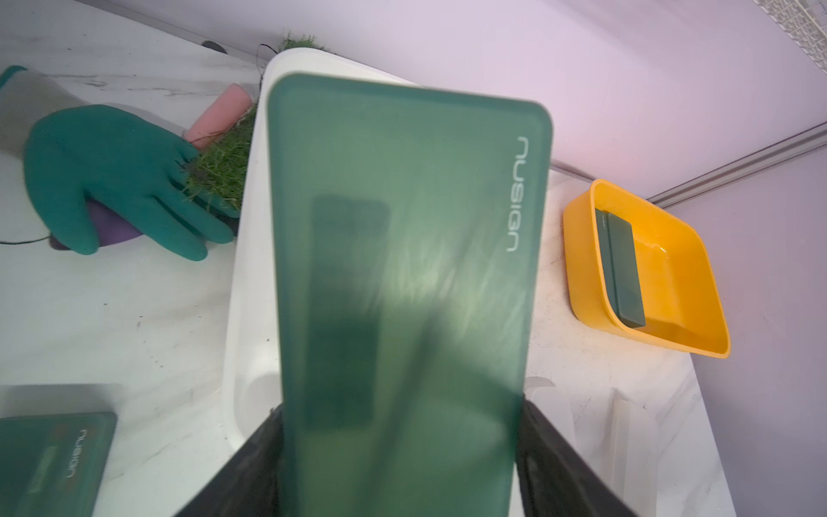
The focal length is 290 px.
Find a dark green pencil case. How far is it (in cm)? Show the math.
Location: (402, 269)
Opposite edges: (277, 295), (534, 295)
Apparent size = 534 - 277 = 257 px
Actual size ≈ 6.6 cm
Distance from the camera = focal length · actual size / apparent size = 290 · 6.6 / 257 = 7.4 cm
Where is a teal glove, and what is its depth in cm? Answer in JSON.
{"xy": [111, 179], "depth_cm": 25.3}
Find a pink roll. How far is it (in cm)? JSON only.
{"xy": [219, 111], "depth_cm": 30.5}
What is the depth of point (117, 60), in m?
0.31
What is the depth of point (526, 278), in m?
0.08
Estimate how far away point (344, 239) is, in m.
0.07
